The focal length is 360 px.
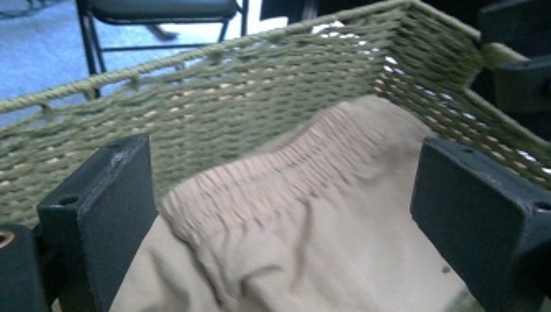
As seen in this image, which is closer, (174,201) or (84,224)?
(84,224)

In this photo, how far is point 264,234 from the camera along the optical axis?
219 mm

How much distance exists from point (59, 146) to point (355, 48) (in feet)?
0.84

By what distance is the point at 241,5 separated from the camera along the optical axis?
0.97 metres

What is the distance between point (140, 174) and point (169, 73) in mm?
140

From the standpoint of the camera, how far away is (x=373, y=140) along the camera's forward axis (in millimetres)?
292

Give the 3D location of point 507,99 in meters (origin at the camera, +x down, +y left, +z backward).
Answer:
(-0.026, -0.107, -0.171)

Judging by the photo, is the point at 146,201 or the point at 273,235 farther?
the point at 273,235

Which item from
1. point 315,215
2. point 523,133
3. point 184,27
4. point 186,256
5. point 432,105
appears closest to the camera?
point 186,256

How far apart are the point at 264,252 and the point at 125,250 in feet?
0.45

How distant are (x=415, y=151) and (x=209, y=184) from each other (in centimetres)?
17.2

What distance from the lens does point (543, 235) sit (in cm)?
6.9

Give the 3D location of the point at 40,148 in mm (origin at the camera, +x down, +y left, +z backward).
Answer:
(-4, 128, -185)

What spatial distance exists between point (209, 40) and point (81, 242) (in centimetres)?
158.5

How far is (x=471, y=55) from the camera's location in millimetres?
312

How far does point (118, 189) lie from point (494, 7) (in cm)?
25.4

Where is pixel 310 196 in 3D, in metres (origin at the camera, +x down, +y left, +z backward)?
(0.029, -0.025, -0.258)

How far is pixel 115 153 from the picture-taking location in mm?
81

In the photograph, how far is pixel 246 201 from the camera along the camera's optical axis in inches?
9.32

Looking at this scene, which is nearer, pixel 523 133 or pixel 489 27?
pixel 489 27

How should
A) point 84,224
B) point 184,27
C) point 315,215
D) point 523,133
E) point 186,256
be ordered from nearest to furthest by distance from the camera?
point 84,224
point 186,256
point 315,215
point 523,133
point 184,27

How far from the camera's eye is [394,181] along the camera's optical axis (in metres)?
0.30

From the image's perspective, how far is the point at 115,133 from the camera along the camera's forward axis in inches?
8.34
